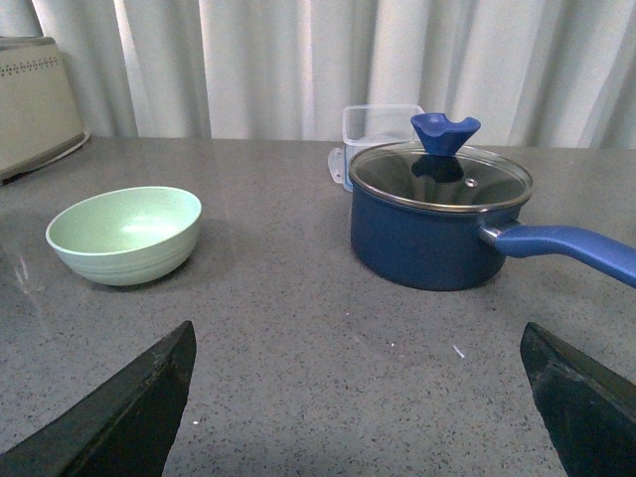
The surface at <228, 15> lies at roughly 67.5 cm from the camera.
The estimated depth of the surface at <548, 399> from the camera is 8.9 cm.
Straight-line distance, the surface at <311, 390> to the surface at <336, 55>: 60.1 cm.
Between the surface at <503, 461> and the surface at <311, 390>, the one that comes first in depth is the surface at <503, 461>.
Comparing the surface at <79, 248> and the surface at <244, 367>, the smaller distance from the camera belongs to the surface at <244, 367>.
